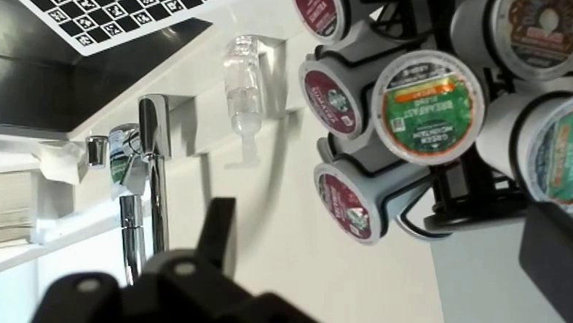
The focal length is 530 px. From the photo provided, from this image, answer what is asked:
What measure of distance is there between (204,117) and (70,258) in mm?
857

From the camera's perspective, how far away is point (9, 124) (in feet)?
3.347

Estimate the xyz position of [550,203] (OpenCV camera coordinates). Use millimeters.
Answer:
(74, 12, 151)

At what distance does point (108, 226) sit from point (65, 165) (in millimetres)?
212

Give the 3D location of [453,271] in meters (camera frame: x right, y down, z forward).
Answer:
(0.193, 0.127, 0.621)

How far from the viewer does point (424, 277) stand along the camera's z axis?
0.611 m

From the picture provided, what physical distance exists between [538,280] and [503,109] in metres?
0.103

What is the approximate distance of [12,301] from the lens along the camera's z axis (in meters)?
1.839

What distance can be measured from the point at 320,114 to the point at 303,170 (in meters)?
0.454

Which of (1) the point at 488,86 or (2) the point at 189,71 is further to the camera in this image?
(2) the point at 189,71

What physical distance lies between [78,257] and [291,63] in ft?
3.323

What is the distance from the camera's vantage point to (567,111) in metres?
0.211

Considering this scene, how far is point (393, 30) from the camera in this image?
0.969 feet

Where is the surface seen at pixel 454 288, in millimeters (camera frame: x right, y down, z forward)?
(193, 145, 616)

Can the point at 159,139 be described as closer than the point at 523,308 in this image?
No

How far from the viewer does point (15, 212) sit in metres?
1.237

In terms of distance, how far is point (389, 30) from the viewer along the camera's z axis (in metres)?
0.293

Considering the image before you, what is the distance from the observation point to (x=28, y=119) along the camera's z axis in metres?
1.047

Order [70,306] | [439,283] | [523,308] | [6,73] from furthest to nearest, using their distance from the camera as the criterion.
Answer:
[6,73] > [523,308] > [439,283] > [70,306]

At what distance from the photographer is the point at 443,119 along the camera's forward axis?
23.4 cm

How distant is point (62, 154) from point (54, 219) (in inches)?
11.36

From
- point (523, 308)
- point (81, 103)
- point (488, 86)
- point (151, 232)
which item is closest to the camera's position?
point (488, 86)

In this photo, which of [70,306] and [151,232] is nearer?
[70,306]
